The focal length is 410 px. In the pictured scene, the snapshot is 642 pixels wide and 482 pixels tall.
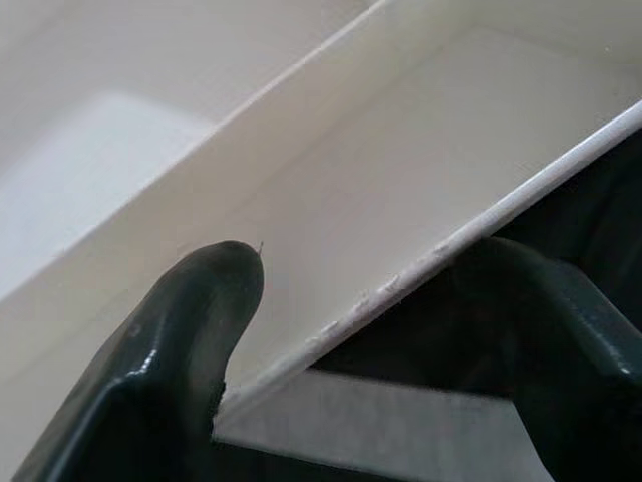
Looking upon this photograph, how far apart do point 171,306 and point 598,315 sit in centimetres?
6.7

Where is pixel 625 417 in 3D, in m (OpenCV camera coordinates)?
(0.042, 0.025, 0.057)

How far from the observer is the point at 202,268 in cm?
7.5

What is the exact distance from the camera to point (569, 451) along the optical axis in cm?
6.4

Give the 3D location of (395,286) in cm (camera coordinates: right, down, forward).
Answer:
(1.6, 1.0, 9.0)

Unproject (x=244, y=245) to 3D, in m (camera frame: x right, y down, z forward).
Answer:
(-0.018, 0.001, 0.093)

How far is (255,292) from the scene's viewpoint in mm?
92

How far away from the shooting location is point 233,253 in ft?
0.281

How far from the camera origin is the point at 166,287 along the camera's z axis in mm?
69

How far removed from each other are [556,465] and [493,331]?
0.025m

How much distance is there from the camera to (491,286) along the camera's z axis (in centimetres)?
8.4

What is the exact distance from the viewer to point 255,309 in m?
0.095

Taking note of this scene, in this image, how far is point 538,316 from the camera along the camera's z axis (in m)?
0.070

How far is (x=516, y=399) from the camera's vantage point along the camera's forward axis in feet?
0.246
